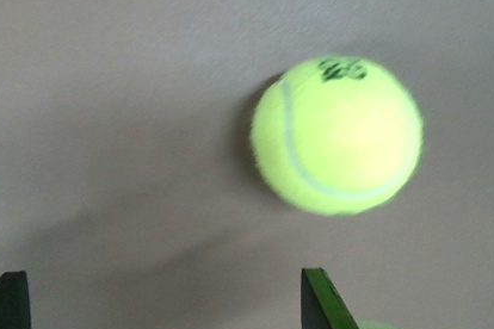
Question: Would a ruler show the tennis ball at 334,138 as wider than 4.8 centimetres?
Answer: Yes.

